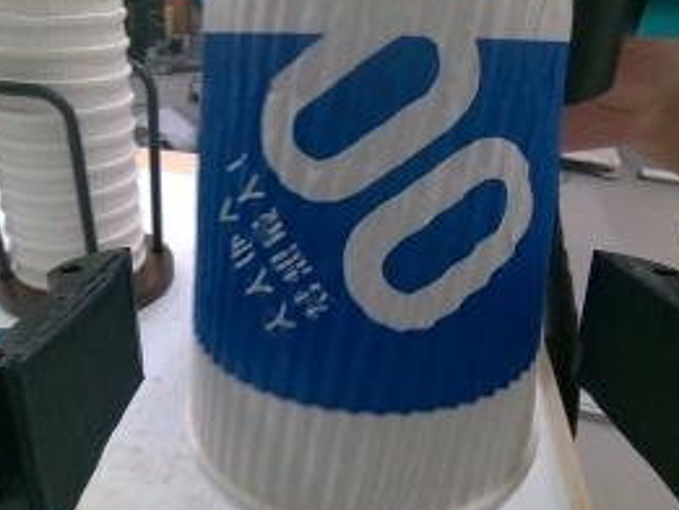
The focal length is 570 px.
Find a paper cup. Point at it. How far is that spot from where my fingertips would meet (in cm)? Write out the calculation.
Where the fingertips would meet: at (355, 312), depth ≈ 11.4 cm
Paper cup: at (386, 87), depth ≈ 7.2 cm
Ahead = object depth - fingertip depth = 7.2 - 11.4 = -4.2 cm
Right of the fingertips ≈ 0.1 cm
Down from the fingertips ≈ -3.1 cm
Total distance = √(ahead² + right² + down²) = √((-4.2)² + 0.1² + (-3.1)²) = 5.2 cm
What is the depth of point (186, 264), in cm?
38.4
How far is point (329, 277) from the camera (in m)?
0.079
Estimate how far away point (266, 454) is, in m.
0.088
